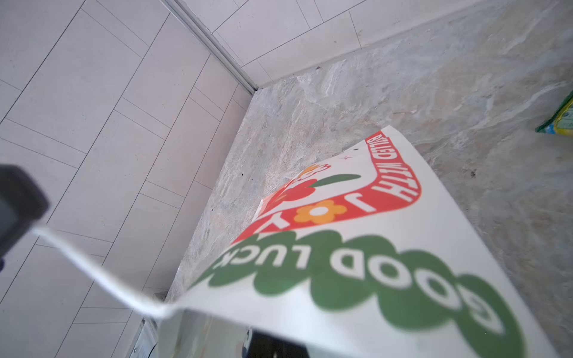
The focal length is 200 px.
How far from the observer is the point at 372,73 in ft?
1.340

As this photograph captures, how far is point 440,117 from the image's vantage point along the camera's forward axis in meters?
0.296

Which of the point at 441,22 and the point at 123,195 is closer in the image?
the point at 441,22

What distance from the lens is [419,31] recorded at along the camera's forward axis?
0.374m

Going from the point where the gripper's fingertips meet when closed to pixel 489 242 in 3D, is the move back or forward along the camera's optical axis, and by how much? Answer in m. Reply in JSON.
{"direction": "forward", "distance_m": 0.122}

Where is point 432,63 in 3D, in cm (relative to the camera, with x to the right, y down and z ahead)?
(26.1, -20.3, 33.6)

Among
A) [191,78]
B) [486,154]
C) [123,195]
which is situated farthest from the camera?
[191,78]

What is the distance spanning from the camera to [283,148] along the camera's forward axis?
498 mm

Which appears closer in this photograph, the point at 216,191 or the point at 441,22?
the point at 441,22

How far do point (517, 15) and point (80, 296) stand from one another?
0.986 m

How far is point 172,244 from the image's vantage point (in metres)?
0.649

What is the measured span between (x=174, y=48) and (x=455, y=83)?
673 millimetres

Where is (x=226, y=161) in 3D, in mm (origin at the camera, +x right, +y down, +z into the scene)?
(-161, -94, 655)

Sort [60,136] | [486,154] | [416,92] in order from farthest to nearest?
[60,136], [416,92], [486,154]

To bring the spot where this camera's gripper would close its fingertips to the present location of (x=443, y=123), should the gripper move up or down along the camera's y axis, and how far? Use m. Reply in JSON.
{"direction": "up", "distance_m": 0.144}

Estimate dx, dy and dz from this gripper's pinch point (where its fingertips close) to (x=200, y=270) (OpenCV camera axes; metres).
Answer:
(-0.197, 0.138, 0.433)

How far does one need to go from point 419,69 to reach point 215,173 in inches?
24.00

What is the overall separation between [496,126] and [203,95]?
0.689m

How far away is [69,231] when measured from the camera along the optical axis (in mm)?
481

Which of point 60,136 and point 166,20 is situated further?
point 166,20

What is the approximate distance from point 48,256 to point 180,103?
18.79 inches

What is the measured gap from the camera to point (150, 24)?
53.6cm

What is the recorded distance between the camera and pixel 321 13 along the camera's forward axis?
1.463 ft

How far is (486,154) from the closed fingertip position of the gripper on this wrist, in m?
0.317

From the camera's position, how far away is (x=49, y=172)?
448 millimetres

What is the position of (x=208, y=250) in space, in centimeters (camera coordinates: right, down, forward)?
(-18.2, 14.4, 54.0)

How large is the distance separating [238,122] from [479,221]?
703 millimetres
